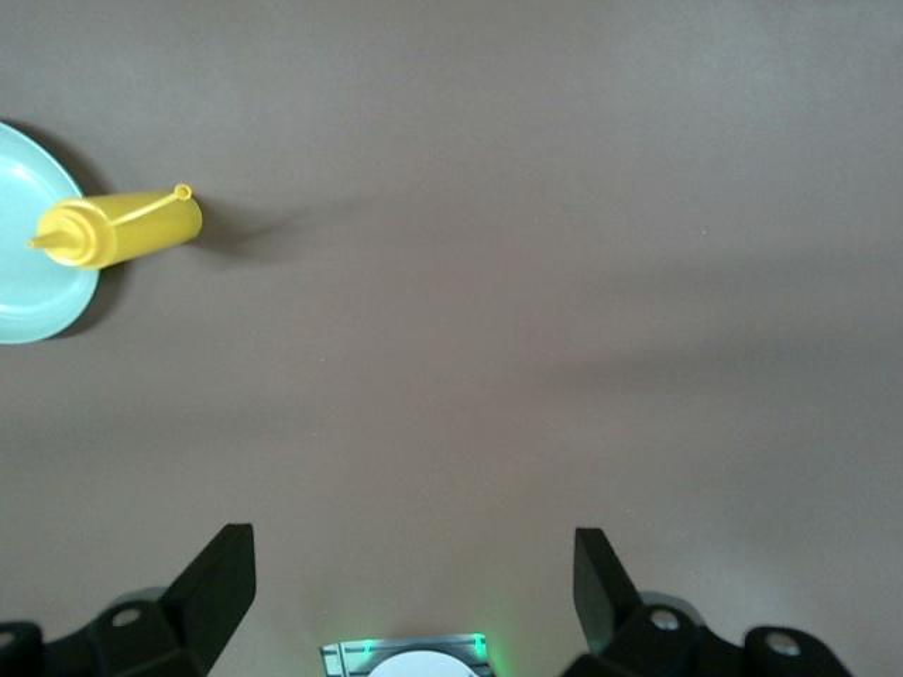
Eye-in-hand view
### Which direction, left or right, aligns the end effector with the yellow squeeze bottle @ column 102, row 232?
Left.

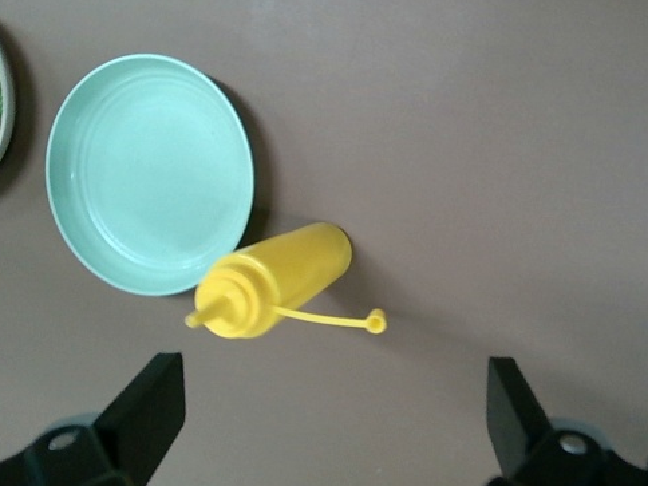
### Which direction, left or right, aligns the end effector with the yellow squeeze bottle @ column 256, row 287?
Left.

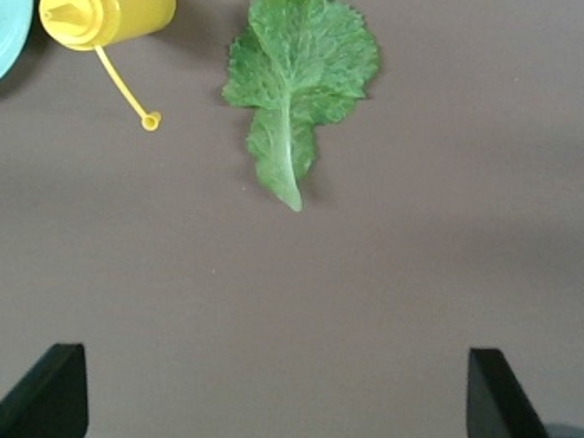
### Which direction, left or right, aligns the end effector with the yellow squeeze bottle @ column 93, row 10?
Left.

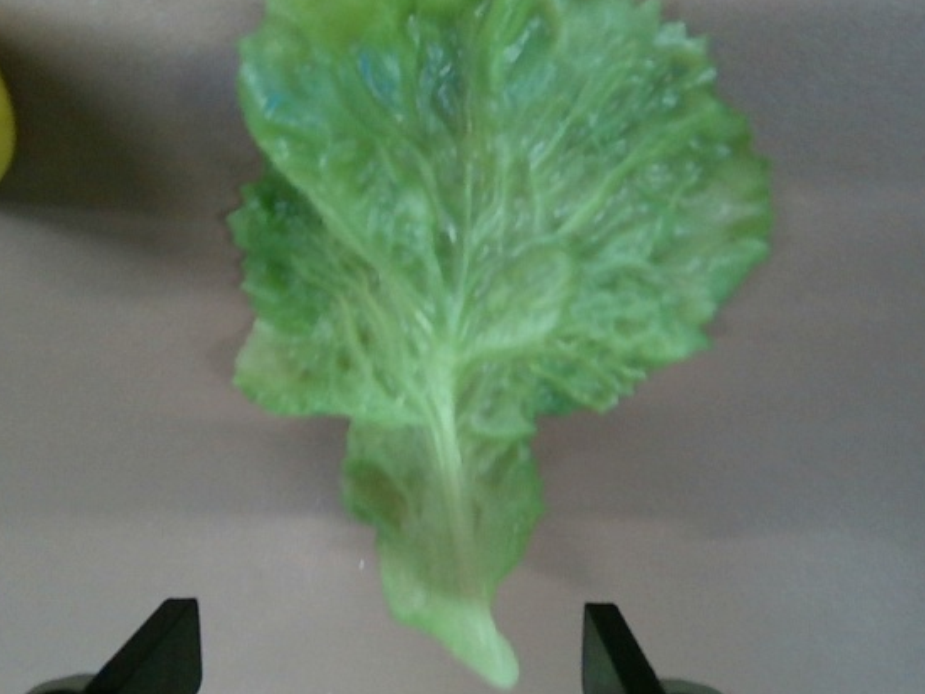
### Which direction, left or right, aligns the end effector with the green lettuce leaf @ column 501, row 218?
Right.

